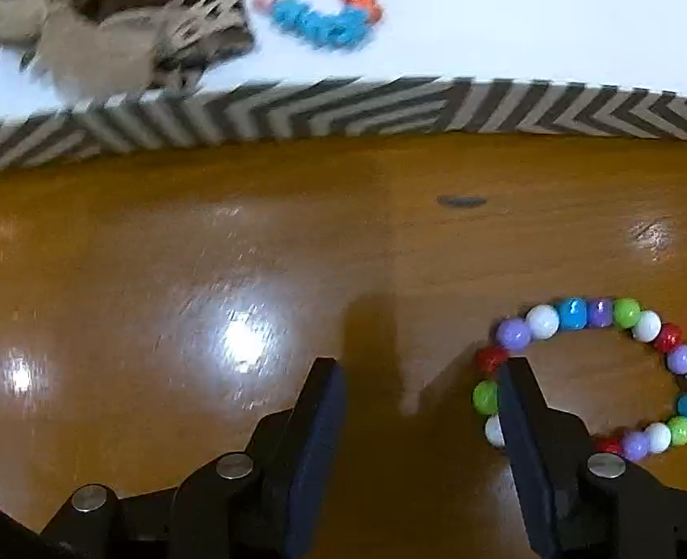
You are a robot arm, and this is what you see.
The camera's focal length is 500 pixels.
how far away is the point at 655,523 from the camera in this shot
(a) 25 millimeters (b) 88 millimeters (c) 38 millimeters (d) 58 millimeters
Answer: d
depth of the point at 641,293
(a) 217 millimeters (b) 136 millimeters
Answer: b
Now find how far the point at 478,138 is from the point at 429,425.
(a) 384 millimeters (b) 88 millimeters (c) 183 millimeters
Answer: b
